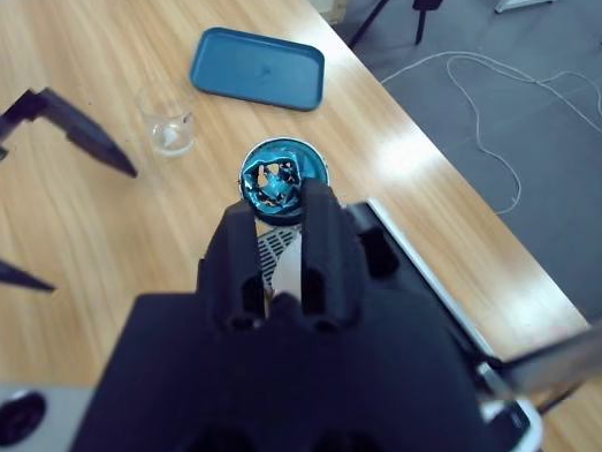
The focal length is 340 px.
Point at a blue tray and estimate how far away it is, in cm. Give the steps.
Location: (243, 65)
Edges: (196, 56), (322, 81)
Size in pixels = √((322 − 196)² + (81 − 56)²) = 128 px
Real size ≈ 23.6 cm
Depth = focal length × real size ÷ size in pixels = 340 × 23.6 ÷ 128 = 62.7 cm
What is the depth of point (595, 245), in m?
1.578
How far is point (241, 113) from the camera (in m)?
0.582
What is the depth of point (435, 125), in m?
1.765
